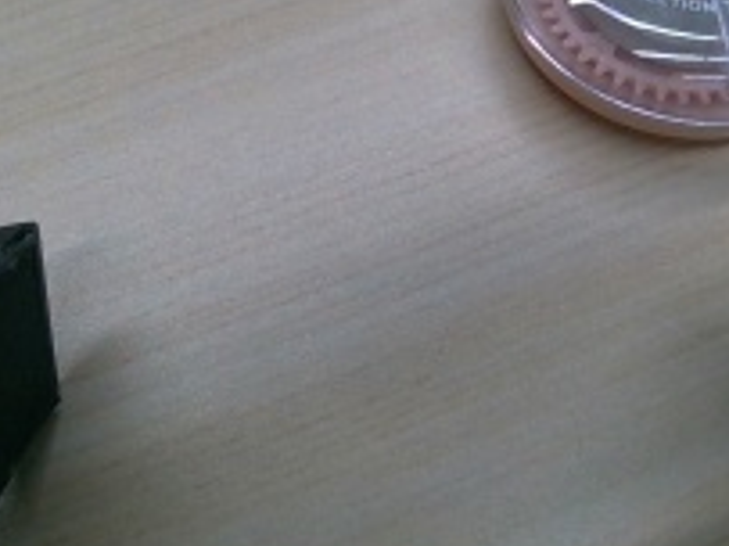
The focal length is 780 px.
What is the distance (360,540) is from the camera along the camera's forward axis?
94 millimetres

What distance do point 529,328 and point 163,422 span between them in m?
0.05

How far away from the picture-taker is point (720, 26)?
0.348 ft

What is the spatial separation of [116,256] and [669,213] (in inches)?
3.06

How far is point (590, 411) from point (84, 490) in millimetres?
63

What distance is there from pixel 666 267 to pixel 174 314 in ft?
0.22

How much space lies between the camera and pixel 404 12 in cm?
12.4

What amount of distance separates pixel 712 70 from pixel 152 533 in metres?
0.10

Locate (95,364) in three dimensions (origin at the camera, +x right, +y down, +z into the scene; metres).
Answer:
(-0.035, 0.012, 0.102)

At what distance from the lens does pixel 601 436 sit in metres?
0.10

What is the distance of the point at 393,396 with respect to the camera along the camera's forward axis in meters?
0.10

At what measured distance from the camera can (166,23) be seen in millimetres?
123

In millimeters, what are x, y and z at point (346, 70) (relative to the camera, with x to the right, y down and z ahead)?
(-3, -32, 119)

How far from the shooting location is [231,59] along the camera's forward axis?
0.394 feet

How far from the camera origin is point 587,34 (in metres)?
0.11

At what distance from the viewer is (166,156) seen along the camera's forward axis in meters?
0.11

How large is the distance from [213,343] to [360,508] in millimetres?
28

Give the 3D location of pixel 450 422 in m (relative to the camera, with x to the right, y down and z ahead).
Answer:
(0.011, 0.019, 0.099)
